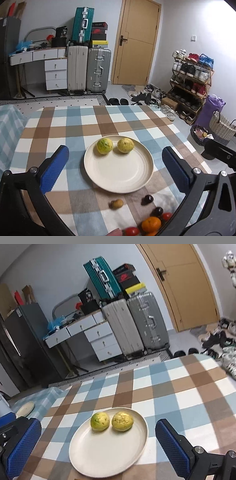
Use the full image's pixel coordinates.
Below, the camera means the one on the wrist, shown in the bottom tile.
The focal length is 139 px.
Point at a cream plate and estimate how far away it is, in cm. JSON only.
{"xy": [103, 454], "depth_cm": 30.6}
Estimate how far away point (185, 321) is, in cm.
198.7
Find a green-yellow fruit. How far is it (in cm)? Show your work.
Pixel: (100, 421)
Opposite edges: (100, 411), (100, 431)
Apparent size = 431 - 411 = 20 px
Physical size ≈ 5.6 cm
Depth = focal length · physical size / apparent size = 139 · 5.6 / 20 = 38.9 cm
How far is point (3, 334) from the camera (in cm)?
233.4
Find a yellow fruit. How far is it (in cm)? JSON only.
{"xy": [122, 421], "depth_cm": 32.2}
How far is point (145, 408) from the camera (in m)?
0.380
